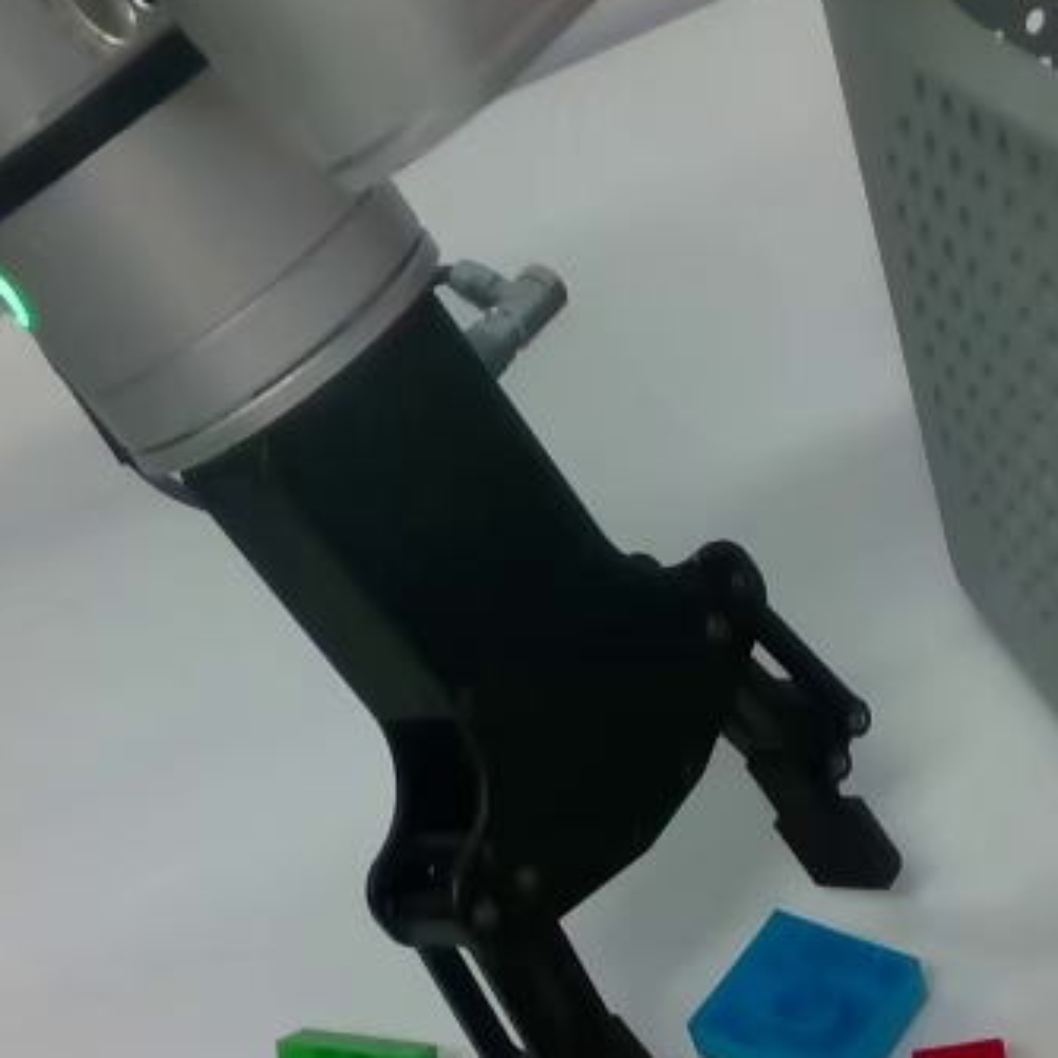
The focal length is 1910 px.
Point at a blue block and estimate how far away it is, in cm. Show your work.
Pixel: (809, 1012)
Opposite edges: (729, 972), (894, 1045)
Span in the image = sqrt((894 - 729)**2 + (1045 - 972)**2) = 180 px
Real span ~ 3.3 cm
Distance from the camera = focal length * real span / span in the image = 1910 * 3.3 / 180 = 35.0 cm
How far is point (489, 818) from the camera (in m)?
0.286
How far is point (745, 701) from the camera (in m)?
0.342
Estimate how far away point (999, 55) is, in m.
0.284
